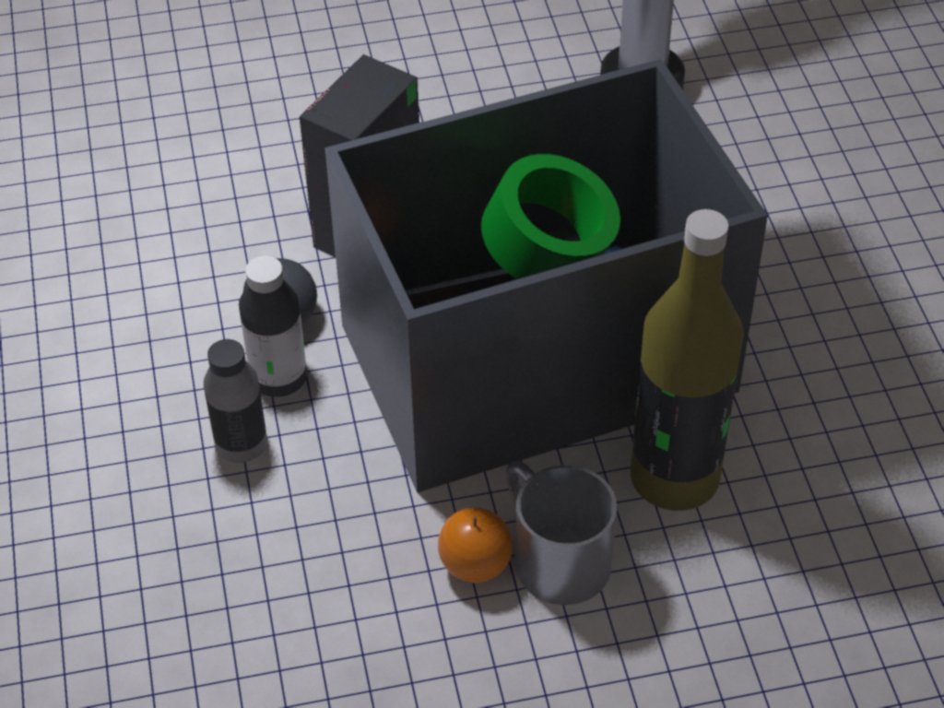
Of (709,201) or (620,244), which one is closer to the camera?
(709,201)

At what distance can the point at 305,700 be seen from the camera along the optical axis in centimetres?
140.5

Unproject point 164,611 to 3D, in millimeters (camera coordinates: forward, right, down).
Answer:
(1458, -246, 206)

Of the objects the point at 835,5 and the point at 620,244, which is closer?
the point at 620,244

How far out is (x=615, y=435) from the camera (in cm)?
156.9

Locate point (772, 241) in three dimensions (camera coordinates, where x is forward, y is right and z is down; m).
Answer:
(1.716, 0.282, -0.105)

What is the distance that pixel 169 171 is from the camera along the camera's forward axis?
178.4 centimetres

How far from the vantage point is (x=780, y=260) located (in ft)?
5.579

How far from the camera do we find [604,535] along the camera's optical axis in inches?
55.31

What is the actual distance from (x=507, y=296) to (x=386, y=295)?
0.318ft

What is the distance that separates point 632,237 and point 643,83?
0.189 meters

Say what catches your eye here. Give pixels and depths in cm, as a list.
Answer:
- bottle (688, 376): 138.4 cm

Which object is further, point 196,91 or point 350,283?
point 196,91

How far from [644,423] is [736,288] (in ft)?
0.448

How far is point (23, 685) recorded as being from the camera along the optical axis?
1.416m

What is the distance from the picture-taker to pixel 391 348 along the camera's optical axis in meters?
1.458

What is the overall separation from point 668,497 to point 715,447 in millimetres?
67

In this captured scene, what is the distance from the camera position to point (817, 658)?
142.5 centimetres
